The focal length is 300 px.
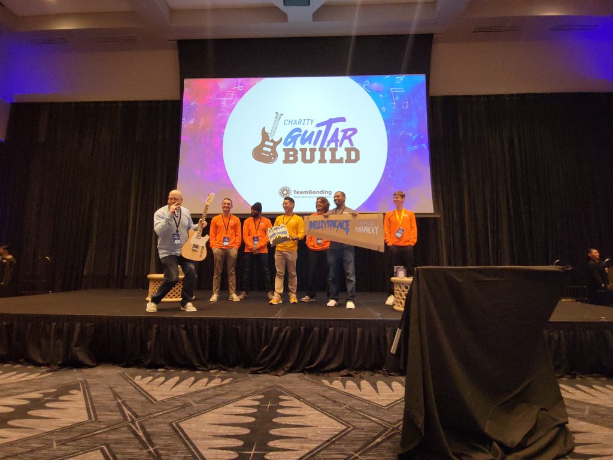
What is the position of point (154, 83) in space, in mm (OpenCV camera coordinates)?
(-3247, -3131, 6512)

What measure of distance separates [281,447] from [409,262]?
3013 mm

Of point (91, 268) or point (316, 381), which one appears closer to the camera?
point (316, 381)

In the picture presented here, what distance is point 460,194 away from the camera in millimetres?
6102

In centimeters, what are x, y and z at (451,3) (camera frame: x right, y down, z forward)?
(239, -372, 500)

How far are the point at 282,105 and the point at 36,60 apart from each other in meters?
5.78

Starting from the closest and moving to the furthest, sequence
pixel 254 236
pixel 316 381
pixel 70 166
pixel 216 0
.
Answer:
pixel 316 381
pixel 254 236
pixel 216 0
pixel 70 166

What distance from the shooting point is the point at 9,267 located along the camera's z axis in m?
5.39

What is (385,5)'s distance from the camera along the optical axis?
18.0 ft

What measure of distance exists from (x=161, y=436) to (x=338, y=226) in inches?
86.0

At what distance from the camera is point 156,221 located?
322 cm

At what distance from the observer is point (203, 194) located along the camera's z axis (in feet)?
17.9

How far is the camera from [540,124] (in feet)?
20.4

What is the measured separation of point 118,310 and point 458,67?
7175mm

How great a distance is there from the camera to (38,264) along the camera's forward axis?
21.0ft

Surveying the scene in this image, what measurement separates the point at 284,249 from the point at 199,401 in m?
2.06

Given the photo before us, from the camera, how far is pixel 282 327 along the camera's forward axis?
287 centimetres

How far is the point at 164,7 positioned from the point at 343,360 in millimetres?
6386

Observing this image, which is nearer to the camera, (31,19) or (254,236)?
(254,236)

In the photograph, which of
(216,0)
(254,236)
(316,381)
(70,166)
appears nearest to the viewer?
(316,381)

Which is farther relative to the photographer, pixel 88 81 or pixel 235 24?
pixel 88 81

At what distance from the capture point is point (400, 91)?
556 centimetres

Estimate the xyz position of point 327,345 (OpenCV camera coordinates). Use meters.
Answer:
(0.20, 1.07, 2.81)
